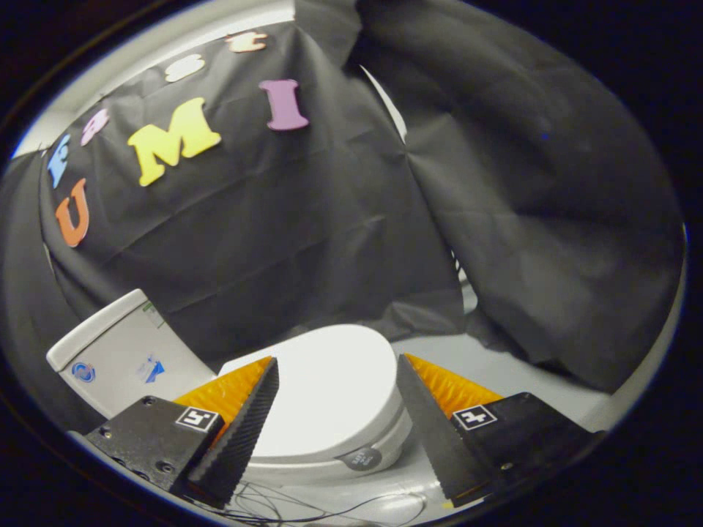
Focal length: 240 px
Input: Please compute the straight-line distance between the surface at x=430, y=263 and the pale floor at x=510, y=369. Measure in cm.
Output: I'd say 62.5 centimeters.
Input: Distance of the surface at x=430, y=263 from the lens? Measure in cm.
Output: The surface at x=430, y=263 sits about 100.9 centimeters away.
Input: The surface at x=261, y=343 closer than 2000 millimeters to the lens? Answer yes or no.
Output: Yes
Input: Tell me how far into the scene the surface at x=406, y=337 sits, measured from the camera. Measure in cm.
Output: Depth: 103.3 centimeters.
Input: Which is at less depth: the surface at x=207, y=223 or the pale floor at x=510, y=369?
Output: The pale floor at x=510, y=369 is closer.
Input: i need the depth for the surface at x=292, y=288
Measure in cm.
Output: 105.3 centimeters or so.
